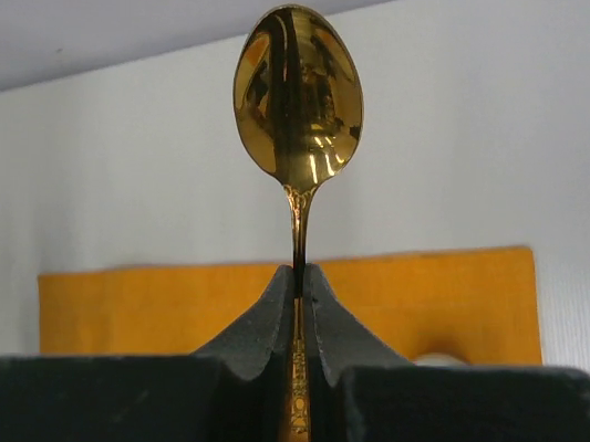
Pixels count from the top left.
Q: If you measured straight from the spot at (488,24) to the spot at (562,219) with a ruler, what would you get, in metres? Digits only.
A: 0.194
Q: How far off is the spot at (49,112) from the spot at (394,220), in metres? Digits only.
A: 0.483
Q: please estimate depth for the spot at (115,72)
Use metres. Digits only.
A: 0.553
